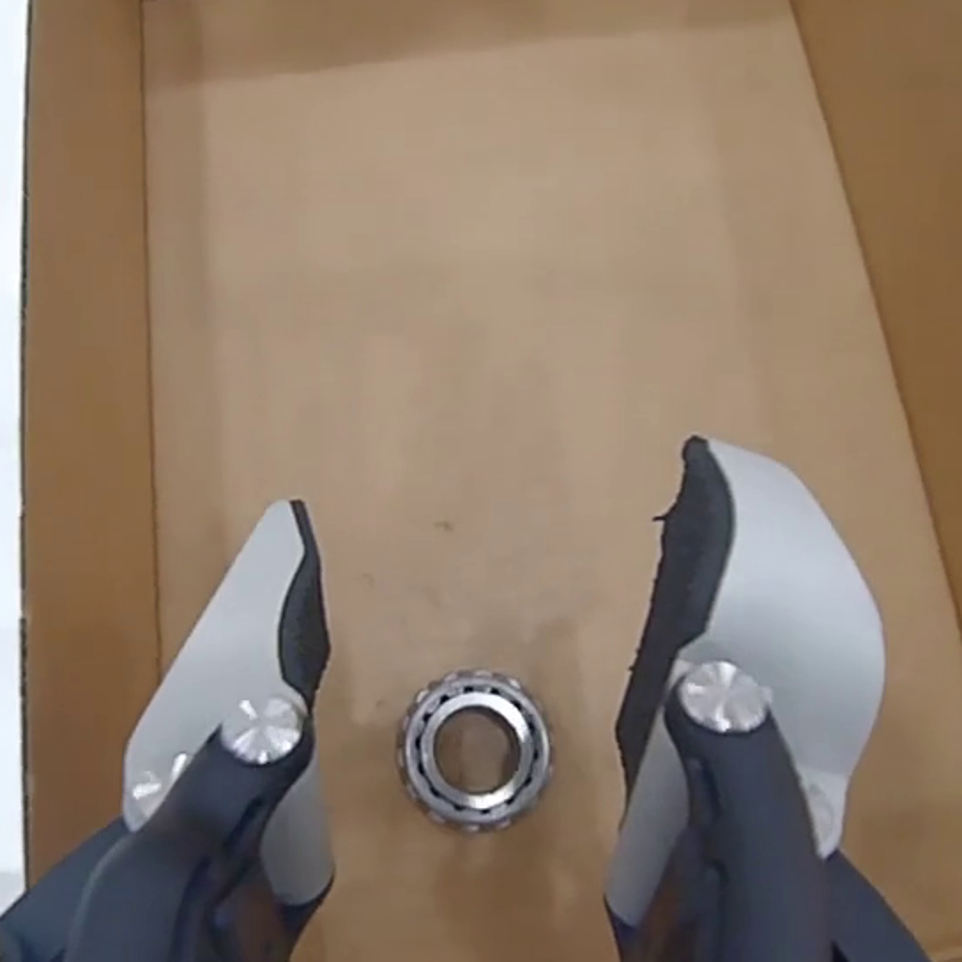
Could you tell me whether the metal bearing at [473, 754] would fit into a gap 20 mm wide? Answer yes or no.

No.

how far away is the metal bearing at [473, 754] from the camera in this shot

Approx. 198 mm.

